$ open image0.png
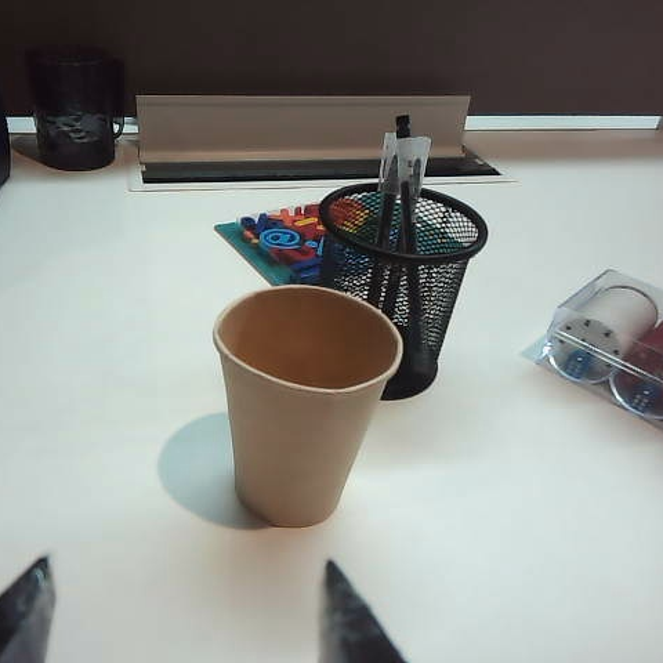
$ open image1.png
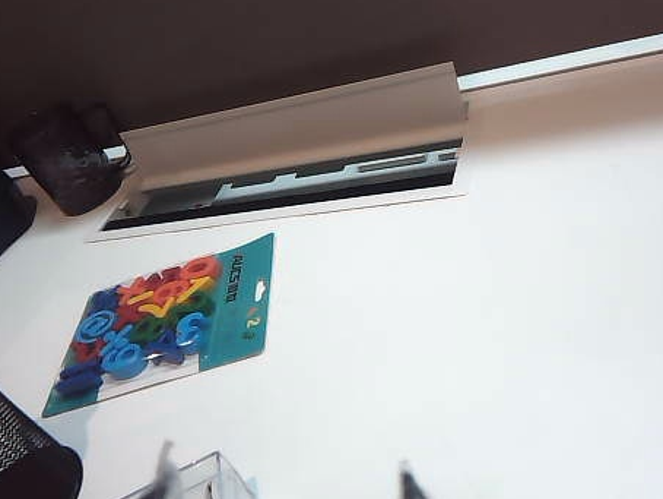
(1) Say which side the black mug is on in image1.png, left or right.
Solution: left
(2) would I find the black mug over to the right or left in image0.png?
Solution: left
